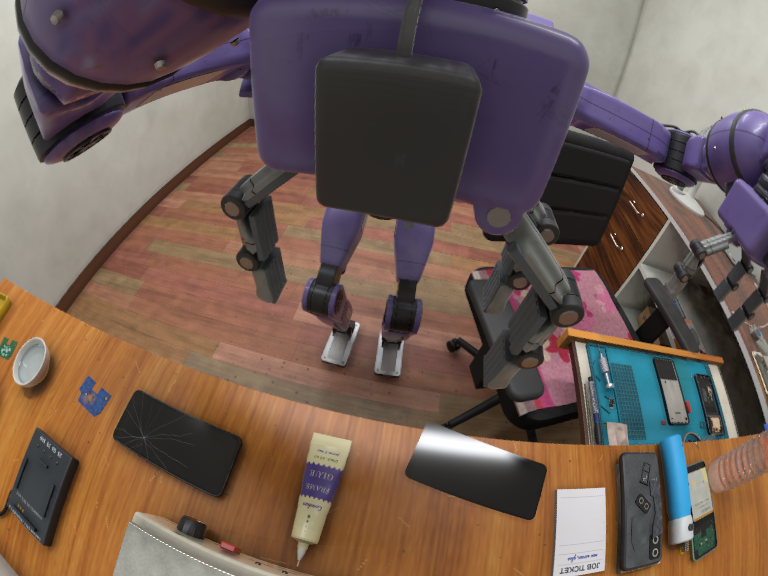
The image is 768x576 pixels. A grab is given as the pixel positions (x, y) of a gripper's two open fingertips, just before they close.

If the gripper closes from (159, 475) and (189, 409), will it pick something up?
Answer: Yes

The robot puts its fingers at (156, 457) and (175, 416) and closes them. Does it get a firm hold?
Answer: No

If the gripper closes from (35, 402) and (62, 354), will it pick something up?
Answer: No

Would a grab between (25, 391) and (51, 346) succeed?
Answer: Yes

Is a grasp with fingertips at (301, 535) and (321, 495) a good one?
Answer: No

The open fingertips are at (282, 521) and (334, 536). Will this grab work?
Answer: Yes

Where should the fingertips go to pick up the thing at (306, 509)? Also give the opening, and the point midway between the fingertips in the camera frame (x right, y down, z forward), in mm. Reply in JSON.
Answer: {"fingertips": [[289, 488], [342, 504]], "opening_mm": 56, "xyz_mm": [-68, 210, 282]}

